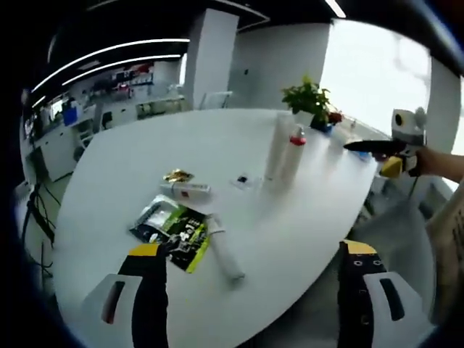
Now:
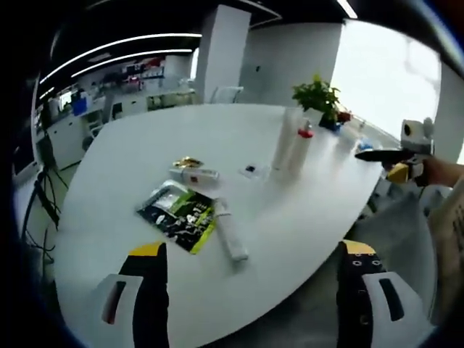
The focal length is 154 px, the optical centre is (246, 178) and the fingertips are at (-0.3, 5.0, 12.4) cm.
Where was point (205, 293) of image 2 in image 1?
[204, 311]
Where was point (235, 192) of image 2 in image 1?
[228, 205]
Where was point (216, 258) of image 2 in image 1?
[212, 276]
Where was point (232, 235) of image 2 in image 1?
[227, 253]
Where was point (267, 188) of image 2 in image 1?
[261, 199]
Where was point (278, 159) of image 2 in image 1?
[271, 168]
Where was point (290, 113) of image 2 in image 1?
[282, 119]
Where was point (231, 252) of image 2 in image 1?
[228, 270]
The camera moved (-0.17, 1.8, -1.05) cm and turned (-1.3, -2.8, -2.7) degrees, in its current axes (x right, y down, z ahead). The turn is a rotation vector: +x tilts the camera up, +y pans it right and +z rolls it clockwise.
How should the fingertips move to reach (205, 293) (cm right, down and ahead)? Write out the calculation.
Match in image 1: (204, 311)
Lens distortion: too large to triangulate
Depth ≈ 16.2 cm
Right of the camera ≈ -5.7 cm
Down from the camera ≈ 15.7 cm
Offset = (right, down, depth) - fingertips = (-5.7, 15.7, 16.2) - (-0.3, 5.0, 12.4) = (-5.4, 10.7, 3.8) cm
Between the fingers? no
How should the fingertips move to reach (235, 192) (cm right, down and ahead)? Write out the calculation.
Match in image 1: (228, 205)
Lens distortion: small
Corrected for the turn = (228, 205) rotated by (1.3, 2.8, 2.7) degrees = (234, 201)
Disparity in y = 201 - 192 = 9 px, too small to triangulate
Depth ≈ 33.8 cm
Right of the camera = (x - centre x) × depth / focal length = (235 - 246) × 33.8 / 154 = -2.4 cm
Down from the camera = (y - centre y) × depth / focal length = (192 - 178) × 33.8 / 154 = 3.1 cm
Offset = (right, down, depth) - fingertips = (-2.4, 3.1, 33.8) - (-0.3, 5.0, 12.4) = (-2.1, -1.9, 21.4) cm
Between the fingers? no
